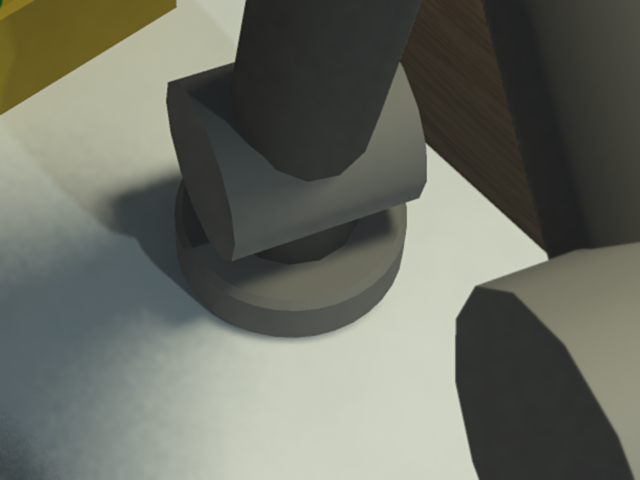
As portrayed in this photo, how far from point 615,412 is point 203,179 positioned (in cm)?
54.8

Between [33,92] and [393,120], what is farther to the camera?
[33,92]

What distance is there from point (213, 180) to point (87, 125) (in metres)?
0.178

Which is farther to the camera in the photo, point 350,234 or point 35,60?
point 35,60

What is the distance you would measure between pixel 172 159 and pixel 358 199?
0.545 feet

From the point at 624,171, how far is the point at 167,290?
582 mm

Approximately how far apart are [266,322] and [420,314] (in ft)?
0.282

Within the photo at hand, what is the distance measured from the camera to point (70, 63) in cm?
100.1

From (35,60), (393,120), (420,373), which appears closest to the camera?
(393,120)

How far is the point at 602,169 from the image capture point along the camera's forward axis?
36.9 centimetres

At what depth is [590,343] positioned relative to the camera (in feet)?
1.081

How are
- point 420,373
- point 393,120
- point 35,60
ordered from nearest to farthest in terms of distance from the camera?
point 393,120, point 420,373, point 35,60

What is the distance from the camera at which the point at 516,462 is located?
0.378 meters

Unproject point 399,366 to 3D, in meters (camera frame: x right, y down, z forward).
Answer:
(0.042, 0.066, 0.907)

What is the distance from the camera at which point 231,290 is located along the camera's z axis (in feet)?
2.918

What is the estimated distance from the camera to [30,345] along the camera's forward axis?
90.4 cm

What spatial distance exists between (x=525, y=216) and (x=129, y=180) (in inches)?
11.34

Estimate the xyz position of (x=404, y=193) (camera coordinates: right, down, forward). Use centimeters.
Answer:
(4.2, -2.3, 86.2)

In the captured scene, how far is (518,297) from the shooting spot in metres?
0.345

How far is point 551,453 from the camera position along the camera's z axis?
355 millimetres

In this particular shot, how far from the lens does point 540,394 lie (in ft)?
1.149

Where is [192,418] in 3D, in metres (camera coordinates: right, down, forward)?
(-0.065, 0.091, 0.884)

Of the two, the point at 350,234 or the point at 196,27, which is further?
the point at 196,27
